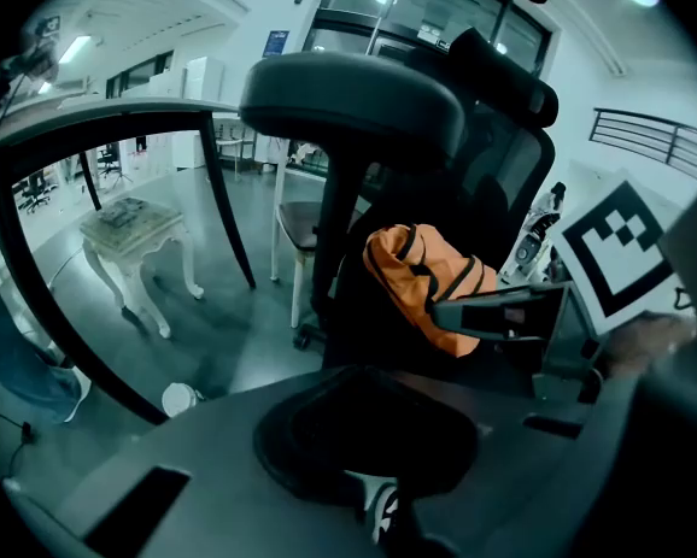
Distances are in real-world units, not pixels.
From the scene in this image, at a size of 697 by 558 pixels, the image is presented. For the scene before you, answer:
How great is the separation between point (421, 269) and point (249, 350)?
665mm

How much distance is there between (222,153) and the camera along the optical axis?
7.179ft

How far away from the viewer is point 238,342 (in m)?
0.619

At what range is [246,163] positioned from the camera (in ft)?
7.562

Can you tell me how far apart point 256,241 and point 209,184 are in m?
1.412

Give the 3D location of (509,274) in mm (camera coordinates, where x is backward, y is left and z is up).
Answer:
(-2196, -2432, 70)

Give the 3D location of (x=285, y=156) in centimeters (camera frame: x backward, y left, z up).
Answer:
(-55.1, 22.5, 43.0)

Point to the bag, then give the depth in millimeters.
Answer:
(425, 282), 238 millimeters

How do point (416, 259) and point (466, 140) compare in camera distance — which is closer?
point (416, 259)

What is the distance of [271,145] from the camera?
2.113 m

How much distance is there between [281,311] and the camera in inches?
30.87

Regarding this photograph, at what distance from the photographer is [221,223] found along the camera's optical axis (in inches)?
46.33

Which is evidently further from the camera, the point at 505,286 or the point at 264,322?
the point at 505,286

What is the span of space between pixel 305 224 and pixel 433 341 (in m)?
0.504

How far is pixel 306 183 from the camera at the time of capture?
2451 mm

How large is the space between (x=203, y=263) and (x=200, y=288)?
24.9 cm

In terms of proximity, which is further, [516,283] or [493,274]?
[516,283]

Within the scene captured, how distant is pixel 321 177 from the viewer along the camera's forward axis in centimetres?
274.6
